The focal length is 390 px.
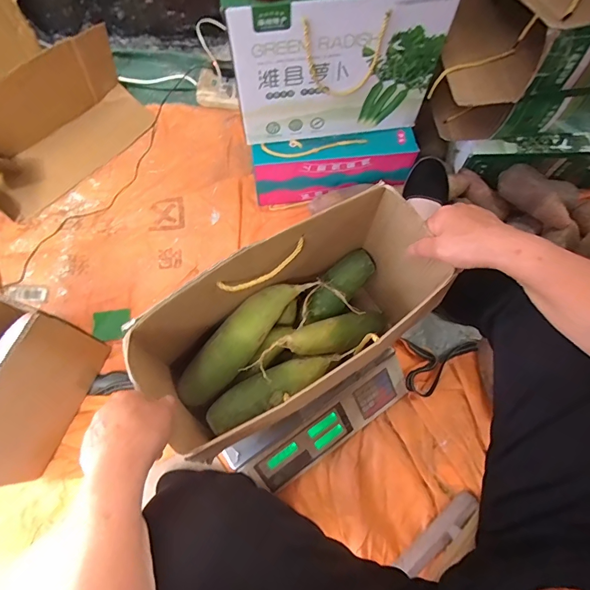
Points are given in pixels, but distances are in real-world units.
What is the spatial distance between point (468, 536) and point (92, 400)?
0.70 meters

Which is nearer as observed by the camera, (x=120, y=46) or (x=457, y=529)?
(x=457, y=529)

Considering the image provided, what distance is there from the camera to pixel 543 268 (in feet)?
1.20

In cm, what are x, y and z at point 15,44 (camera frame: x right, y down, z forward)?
(-64.2, -57.5, 90.4)

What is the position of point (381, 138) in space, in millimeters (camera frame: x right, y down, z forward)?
(178, -322, 807)

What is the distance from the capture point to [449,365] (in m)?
0.77

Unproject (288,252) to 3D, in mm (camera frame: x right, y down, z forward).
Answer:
(-8, -54, 498)

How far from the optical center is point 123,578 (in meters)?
0.24

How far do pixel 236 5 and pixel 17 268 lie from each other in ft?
2.23

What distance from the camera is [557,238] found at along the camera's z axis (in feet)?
2.70

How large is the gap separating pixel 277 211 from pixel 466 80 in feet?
1.45

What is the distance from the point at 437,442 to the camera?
0.73 m

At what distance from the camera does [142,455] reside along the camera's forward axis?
1.002 feet

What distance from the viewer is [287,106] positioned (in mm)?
723

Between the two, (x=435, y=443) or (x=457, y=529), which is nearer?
(x=457, y=529)

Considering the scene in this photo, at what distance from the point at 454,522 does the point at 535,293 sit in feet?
1.54

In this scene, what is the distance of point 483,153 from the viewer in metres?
0.80

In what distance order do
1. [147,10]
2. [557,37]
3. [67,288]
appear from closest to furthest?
1. [557,37]
2. [67,288]
3. [147,10]

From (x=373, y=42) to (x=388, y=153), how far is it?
22.0 cm

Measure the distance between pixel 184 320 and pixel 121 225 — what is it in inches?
19.62

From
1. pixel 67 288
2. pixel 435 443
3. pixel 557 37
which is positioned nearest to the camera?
pixel 557 37

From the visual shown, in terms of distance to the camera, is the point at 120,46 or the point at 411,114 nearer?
the point at 411,114

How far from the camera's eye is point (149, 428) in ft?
1.07
